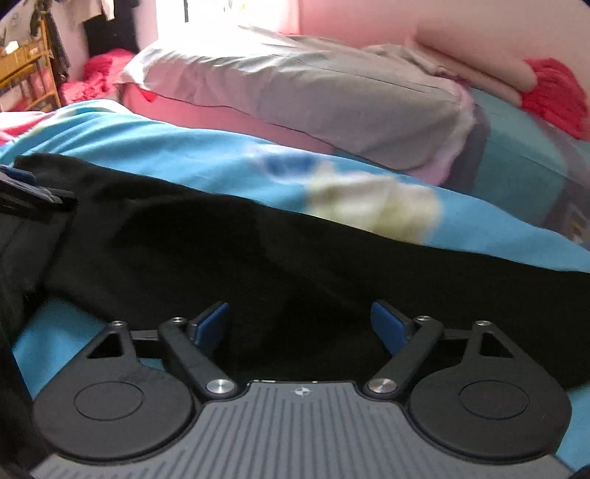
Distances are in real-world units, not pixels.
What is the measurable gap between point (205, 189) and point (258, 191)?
0.150 ft

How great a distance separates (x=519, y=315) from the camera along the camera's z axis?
0.137 m

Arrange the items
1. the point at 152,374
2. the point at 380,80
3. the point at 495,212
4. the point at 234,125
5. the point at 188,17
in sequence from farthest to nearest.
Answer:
the point at 188,17 → the point at 234,125 → the point at 380,80 → the point at 495,212 → the point at 152,374

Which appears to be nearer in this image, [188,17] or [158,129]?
[158,129]

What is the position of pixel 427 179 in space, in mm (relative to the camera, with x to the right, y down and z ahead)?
(294, -135, 586)

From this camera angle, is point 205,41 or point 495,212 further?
point 205,41

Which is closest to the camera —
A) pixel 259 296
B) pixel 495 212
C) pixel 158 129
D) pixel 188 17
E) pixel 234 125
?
pixel 259 296

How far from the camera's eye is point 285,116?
0.644 meters

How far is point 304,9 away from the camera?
0.951 meters

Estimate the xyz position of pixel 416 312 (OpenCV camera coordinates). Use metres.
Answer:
(0.068, 0.044, 0.150)

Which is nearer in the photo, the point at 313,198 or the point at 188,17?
the point at 313,198

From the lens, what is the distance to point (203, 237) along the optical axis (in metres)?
0.174

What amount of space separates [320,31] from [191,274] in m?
1.280

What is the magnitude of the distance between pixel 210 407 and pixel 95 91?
82.51 inches

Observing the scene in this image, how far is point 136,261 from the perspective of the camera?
167 mm

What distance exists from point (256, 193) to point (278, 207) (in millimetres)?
22

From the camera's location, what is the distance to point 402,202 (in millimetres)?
211

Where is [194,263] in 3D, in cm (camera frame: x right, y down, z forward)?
(-6.8, 1.7, 16.7)

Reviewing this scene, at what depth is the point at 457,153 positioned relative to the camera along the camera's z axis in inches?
20.74

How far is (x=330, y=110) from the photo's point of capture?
59.4 cm

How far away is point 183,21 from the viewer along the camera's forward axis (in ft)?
4.426

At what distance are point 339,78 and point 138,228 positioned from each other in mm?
575

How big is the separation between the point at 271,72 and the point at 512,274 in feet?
2.183
